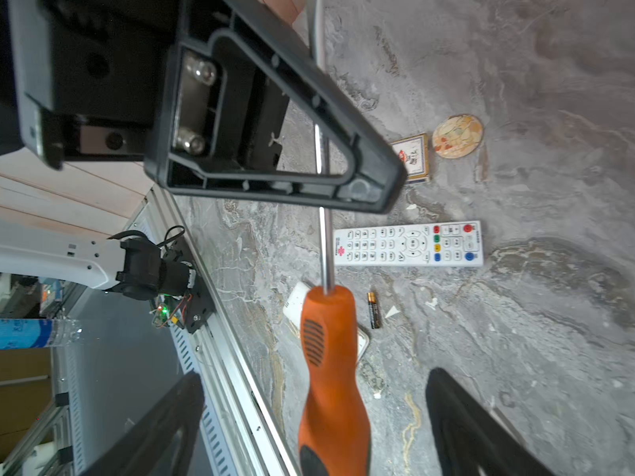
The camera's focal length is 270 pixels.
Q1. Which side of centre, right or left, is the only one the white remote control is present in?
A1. right

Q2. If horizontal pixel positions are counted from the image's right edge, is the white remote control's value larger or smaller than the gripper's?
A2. smaller

